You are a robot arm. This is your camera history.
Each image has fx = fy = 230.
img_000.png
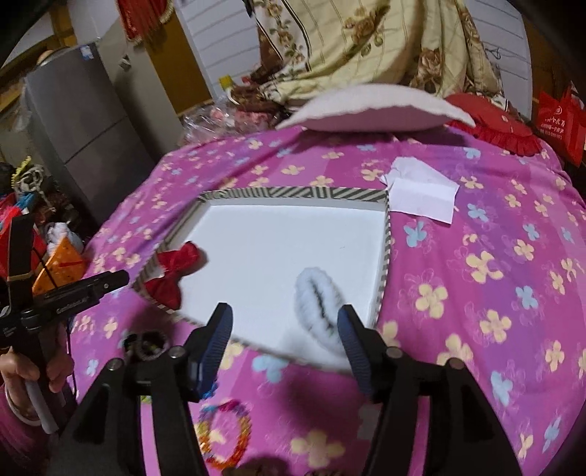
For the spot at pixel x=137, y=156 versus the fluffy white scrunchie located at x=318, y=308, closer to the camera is the fluffy white scrunchie located at x=318, y=308.
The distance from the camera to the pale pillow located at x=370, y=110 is 35.4 cm.
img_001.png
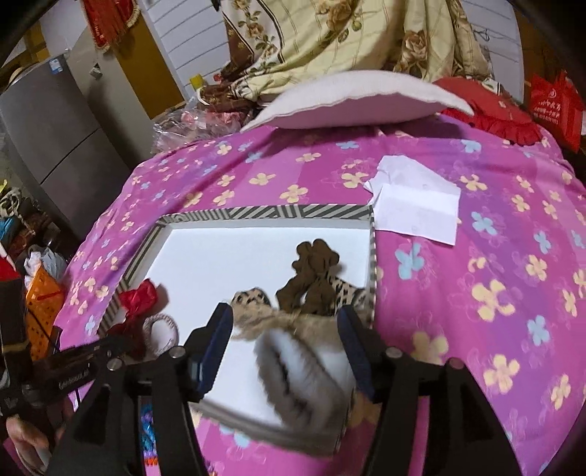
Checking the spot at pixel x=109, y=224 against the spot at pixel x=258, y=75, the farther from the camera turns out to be the spot at pixel x=258, y=75.
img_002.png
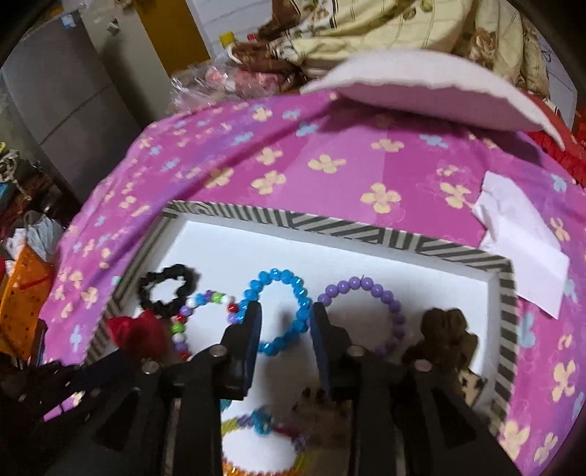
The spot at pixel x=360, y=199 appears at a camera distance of 21.2 cm.
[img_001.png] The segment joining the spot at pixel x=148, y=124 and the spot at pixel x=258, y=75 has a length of 101.0 cm.
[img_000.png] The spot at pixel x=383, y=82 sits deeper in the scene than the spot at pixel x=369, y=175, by 18.6 cm.
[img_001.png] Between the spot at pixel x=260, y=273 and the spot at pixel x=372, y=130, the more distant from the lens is the spot at pixel x=372, y=130.
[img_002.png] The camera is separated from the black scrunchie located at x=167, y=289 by 20.7 cm.
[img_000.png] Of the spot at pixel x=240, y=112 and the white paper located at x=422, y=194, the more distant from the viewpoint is the spot at pixel x=240, y=112.
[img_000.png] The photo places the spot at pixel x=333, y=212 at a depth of 31.6 cm.
